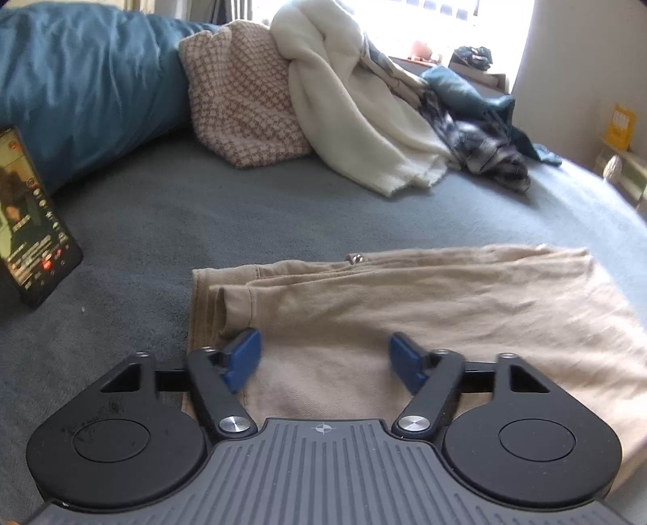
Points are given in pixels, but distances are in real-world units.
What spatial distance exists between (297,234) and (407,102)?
16.02 inches

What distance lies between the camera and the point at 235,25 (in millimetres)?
377

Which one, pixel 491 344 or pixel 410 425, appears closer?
pixel 410 425

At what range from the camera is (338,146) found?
352 millimetres

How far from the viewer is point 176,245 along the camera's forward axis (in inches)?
9.14

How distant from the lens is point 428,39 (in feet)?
5.30

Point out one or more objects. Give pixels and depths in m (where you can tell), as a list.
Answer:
- plump teal duvet (81,84)
- tan trousers (425,315): 0.176 m
- lit phone (30,213)
- bed (251,218): 0.271 m

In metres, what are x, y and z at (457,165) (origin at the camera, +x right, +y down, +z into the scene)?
(0.213, -0.162, 0.435)

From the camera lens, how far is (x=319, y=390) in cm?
13.0

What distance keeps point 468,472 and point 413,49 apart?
6.865 feet

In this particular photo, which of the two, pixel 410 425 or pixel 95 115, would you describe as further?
pixel 95 115

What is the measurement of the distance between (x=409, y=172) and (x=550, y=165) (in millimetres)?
632

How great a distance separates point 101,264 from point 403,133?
1.415 feet

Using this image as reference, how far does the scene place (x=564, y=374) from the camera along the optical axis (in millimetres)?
152

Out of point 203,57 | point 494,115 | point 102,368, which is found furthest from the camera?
point 494,115

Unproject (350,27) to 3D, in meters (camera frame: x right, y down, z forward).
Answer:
(0.045, -0.421, 0.411)

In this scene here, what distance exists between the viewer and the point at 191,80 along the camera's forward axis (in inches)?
13.30

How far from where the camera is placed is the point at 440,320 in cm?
17.6
